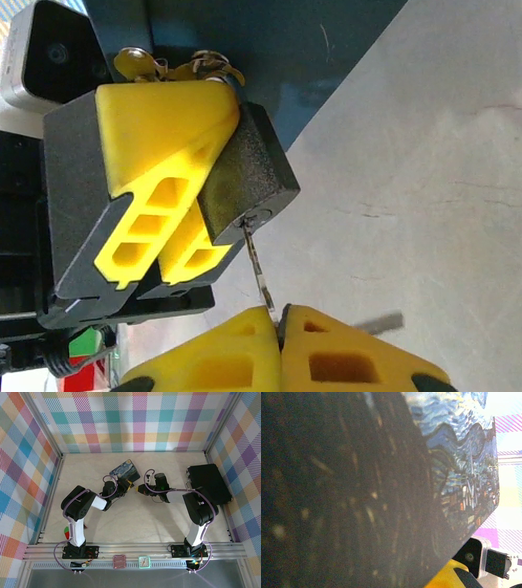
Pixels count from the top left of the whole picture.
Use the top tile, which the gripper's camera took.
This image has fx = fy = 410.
farther of the padlock at pixel (x=249, y=175) and the spot at pixel (x=374, y=87): spot at pixel (x=374, y=87)
farther of the spot at pixel (x=303, y=172) and the spot at pixel (x=215, y=112): spot at pixel (x=303, y=172)
farther of the spot at pixel (x=307, y=388) and the spot at pixel (x=205, y=179): spot at pixel (x=205, y=179)
the spot at pixel (x=455, y=169) depth from viewpoint (centimeters): 14.5
